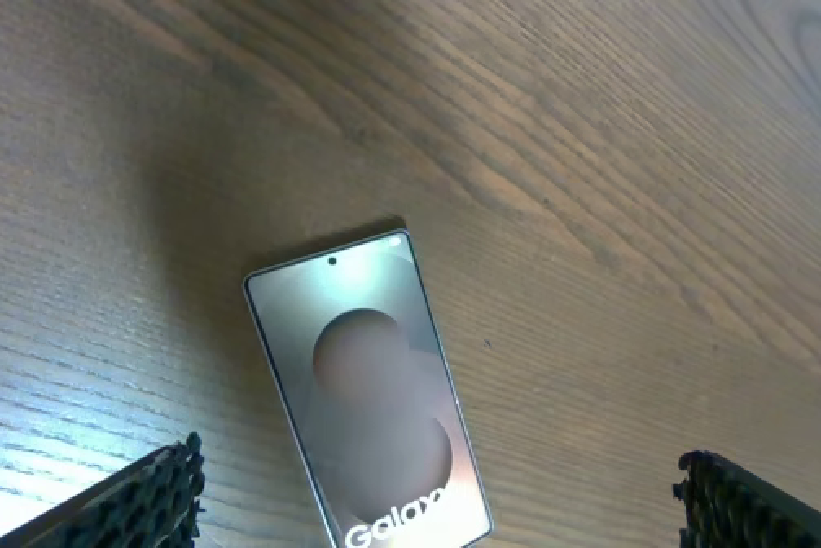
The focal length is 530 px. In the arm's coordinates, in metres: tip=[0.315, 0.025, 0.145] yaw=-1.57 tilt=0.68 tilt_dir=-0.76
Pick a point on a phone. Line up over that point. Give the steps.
Phone: at (339, 302)
Spot straight below the gripper: (282, 378)
Gap right in the picture ≈ 0.024 m
Gap up in the picture ≈ 0.033 m
Picture right, in the arm's axes = (cos(yaw), sin(yaw)) = (cos(-1.57), sin(-1.57)) = (0.001, -1.000)
Picture up, in the arm's axes = (-sin(yaw), cos(yaw)) = (1.000, 0.001)
Move = gap right · picture right + gap up · picture up = 0.024 · (0.001, -1.000) + 0.033 · (1.000, 0.001) = (0.033, -0.024) m
Goal = tip + move = (0.315, 0.025) + (0.033, -0.024) = (0.348, 0.001) m
Length of the move = √(0.033² + (-0.024)²) = 0.041 m
Lined up before the move (within 0.02 m)? 0.041 ≥ 0.02, so no
